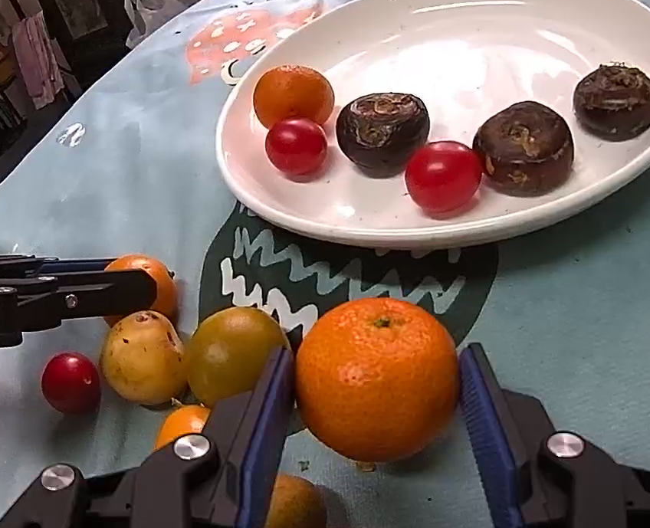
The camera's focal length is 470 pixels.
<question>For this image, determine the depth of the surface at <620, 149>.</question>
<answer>~7 in.</answer>
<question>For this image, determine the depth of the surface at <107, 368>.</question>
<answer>~7 in.</answer>
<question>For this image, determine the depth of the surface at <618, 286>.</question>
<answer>~6 in.</answer>
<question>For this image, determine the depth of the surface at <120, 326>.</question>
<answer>~7 in.</answer>
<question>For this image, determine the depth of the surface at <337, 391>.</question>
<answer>~4 in.</answer>
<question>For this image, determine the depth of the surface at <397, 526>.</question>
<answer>~5 in.</answer>
